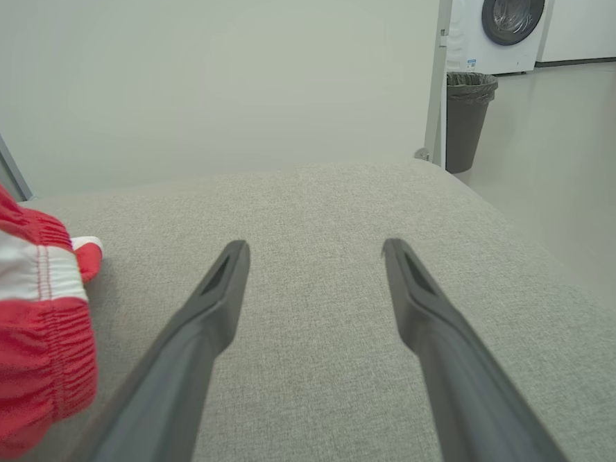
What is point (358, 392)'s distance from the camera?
0.654 feet

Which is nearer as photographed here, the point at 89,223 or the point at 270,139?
the point at 89,223

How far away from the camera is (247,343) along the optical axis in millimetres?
226

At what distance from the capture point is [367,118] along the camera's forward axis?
2.535 ft

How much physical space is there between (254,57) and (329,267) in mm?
556

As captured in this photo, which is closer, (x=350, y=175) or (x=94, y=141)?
(x=350, y=175)

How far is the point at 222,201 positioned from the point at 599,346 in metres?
0.34

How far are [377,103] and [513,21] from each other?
257.2 cm

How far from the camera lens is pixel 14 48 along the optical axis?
0.60 meters

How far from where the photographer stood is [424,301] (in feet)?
0.26

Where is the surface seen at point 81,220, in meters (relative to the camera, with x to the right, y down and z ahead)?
(-0.246, -0.011, 0.367)

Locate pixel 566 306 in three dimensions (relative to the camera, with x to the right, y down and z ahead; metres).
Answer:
(0.185, 0.054, 0.245)

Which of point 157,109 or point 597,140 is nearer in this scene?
point 157,109

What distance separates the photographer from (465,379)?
2.46 inches

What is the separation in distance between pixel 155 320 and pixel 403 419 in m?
0.17

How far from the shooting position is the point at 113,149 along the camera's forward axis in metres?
0.73

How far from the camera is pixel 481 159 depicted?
1.39 m

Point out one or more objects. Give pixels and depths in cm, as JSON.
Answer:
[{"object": "washing machine", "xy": [509, 1], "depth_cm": 244.1}, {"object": "bin", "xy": [465, 112], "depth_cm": 118.1}]
